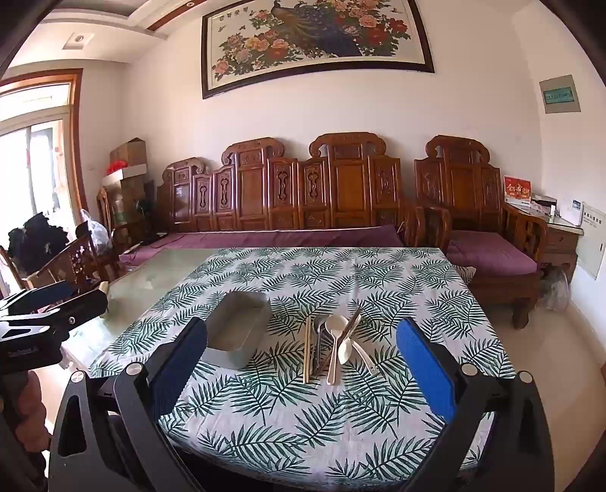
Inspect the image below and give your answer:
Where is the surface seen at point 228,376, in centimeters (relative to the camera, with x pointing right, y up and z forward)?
(-14.0, -23.4, 39.4)

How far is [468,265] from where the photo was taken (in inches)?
34.38

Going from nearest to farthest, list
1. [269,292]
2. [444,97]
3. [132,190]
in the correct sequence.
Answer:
[269,292] → [444,97] → [132,190]

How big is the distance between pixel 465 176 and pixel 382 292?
1257 millimetres

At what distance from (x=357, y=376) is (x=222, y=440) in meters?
0.260

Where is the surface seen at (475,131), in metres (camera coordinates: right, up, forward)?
(1.235, 0.886, 1.136)

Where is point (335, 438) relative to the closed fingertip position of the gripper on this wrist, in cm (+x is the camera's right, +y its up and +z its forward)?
(4.8, -23.4, 13.5)

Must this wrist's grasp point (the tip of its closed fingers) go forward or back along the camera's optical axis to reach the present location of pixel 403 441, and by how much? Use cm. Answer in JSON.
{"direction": "forward", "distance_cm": 10.8}

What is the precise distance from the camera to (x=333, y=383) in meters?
0.365

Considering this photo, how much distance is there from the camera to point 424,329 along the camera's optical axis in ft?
1.486

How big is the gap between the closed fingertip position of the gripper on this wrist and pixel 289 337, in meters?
0.392

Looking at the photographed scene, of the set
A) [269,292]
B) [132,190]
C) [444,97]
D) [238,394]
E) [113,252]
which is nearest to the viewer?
[238,394]

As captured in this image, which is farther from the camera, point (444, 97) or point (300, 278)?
point (444, 97)

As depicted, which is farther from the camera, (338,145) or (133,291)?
(338,145)

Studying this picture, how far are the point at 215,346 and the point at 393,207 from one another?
1.343 m

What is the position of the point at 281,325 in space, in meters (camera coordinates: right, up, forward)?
(-0.046, -0.164, 0.532)

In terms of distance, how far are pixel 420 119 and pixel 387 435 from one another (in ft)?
5.564

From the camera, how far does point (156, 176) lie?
1900 millimetres

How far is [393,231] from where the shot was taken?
1.335 m

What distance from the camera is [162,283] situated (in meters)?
0.771

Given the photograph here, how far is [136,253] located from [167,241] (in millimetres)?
301

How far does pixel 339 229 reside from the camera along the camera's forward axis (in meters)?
1.478

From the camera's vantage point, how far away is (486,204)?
3.984ft

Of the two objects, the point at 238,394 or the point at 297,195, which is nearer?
the point at 238,394

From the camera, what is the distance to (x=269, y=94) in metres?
1.419

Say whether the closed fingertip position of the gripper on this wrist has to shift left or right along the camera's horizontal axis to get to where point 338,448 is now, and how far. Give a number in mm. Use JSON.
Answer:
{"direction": "right", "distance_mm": 51}

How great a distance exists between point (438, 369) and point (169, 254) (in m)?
1.219
